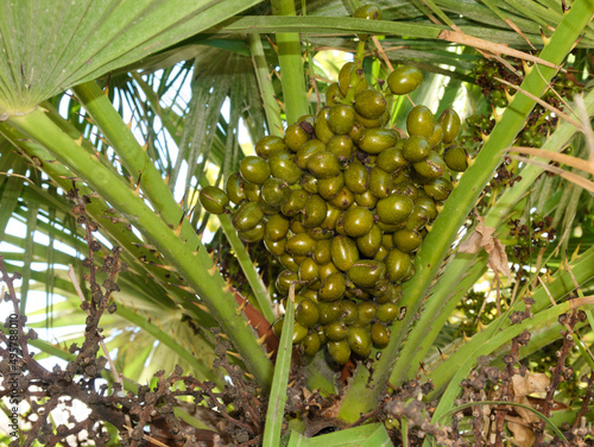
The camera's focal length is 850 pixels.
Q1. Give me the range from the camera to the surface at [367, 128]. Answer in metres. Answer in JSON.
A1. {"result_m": 0.451}

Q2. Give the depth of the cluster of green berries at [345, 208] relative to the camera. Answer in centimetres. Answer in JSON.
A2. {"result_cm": 45.1}

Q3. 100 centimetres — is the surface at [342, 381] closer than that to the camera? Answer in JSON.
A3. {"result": true}

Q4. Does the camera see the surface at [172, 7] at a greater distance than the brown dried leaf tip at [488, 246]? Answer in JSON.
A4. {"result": false}

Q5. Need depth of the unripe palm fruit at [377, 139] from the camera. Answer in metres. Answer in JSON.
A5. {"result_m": 0.437}

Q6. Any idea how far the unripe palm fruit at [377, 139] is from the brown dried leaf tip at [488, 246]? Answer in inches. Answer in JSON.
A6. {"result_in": 3.7}

